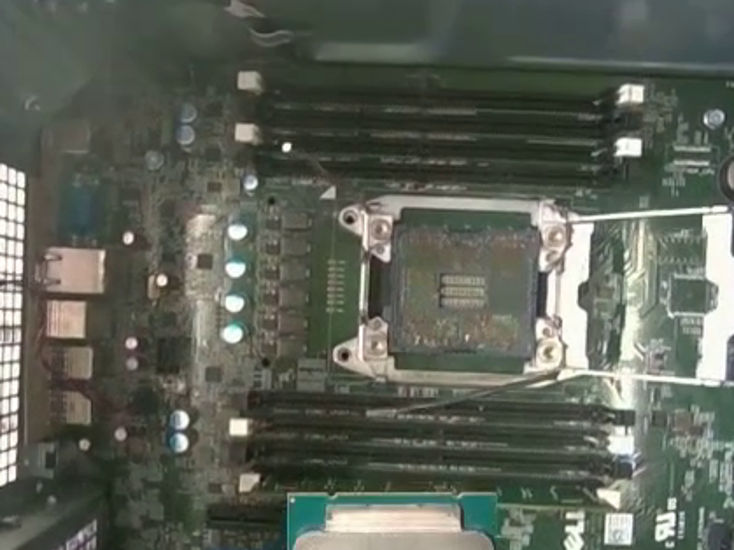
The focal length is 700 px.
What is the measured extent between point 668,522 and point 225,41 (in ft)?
0.865

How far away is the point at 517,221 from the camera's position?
287 millimetres

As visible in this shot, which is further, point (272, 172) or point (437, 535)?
point (272, 172)

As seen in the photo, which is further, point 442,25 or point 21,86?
point 442,25

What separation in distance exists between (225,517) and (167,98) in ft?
0.574

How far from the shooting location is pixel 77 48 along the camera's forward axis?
0.755ft

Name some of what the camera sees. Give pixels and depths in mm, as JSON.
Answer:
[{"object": "CPU socket", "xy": [466, 288], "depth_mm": 284}]

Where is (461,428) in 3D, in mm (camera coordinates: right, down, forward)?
(39, 63, 281)

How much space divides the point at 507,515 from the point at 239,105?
7.79 inches

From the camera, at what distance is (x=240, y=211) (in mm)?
289

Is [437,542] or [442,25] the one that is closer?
[437,542]

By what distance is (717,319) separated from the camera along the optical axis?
23.8 cm

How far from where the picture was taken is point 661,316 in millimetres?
286

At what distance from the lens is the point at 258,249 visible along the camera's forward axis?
287 mm

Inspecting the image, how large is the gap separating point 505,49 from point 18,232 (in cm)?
19.5

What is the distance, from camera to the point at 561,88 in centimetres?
29.0

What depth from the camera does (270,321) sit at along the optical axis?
0.936 feet

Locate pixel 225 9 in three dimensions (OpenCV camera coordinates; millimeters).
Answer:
(-50, -93, 249)
